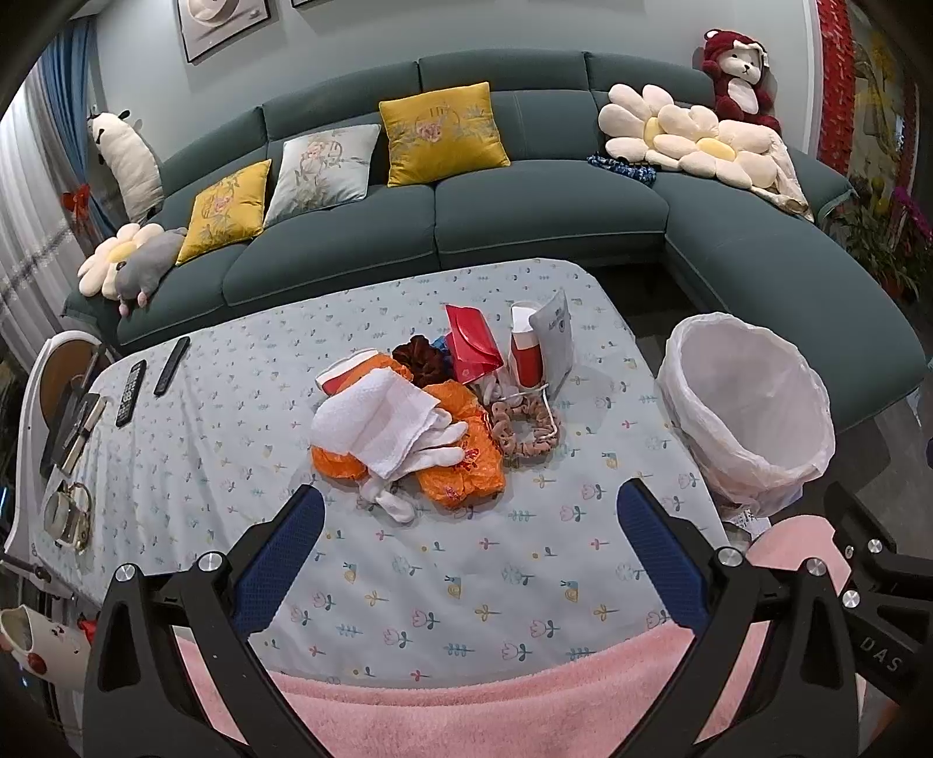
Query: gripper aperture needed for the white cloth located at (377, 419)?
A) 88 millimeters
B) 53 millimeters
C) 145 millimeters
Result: A)
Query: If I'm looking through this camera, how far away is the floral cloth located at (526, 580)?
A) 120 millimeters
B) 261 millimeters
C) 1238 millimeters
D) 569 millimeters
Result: B)
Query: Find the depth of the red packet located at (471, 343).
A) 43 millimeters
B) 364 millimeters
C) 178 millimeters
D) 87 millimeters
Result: B)
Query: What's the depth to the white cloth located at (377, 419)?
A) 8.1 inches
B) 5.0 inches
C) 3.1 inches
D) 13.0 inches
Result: D)
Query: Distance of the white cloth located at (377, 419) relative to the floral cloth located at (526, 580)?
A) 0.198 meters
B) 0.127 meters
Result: A)
